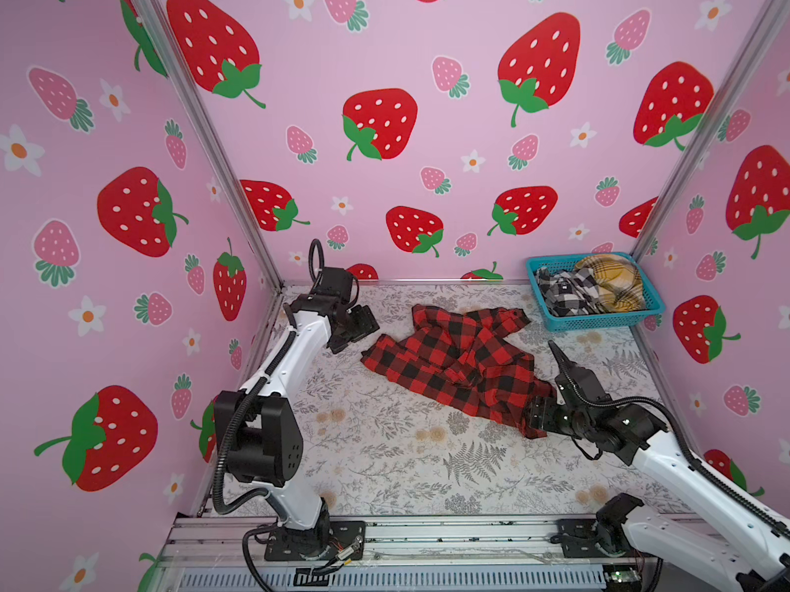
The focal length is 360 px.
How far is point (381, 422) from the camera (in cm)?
92.5
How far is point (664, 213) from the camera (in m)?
1.031
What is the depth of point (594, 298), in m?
1.092
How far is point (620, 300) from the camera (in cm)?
107.9
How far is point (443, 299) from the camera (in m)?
1.196
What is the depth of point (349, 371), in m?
1.020
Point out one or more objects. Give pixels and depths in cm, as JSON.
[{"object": "yellow plaid shirt", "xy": [621, 287], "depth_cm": 109.1}, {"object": "black white plaid shirt", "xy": [566, 293], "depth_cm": 106.6}, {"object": "teal plastic basket", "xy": [580, 291], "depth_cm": 108.3}]
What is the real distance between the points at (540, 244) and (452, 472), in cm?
74.0
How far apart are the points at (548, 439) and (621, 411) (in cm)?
35.4
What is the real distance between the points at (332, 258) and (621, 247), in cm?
93.9
